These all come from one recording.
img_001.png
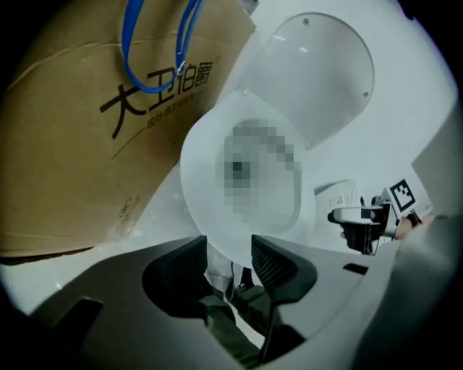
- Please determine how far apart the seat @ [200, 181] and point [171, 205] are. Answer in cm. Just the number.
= 37.2
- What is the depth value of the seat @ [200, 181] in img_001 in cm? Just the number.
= 15.5
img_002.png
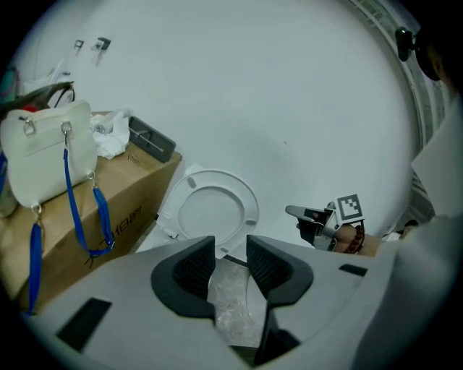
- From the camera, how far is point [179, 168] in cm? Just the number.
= 62.3
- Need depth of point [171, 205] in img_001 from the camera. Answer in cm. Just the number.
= 43.9
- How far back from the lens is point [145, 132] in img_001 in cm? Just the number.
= 18.7
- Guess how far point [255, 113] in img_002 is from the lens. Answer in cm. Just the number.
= 46.7
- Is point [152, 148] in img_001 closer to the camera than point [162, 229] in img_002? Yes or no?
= Yes.
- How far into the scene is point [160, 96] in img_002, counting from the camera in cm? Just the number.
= 44.8
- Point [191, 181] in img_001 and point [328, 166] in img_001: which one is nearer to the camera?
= point [191, 181] in img_001
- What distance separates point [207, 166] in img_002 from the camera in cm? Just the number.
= 60.2
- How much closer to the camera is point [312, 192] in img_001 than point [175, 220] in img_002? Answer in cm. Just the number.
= 16.1
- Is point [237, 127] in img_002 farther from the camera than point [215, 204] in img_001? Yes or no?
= Yes.
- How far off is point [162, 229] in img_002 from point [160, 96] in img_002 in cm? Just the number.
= 71.0
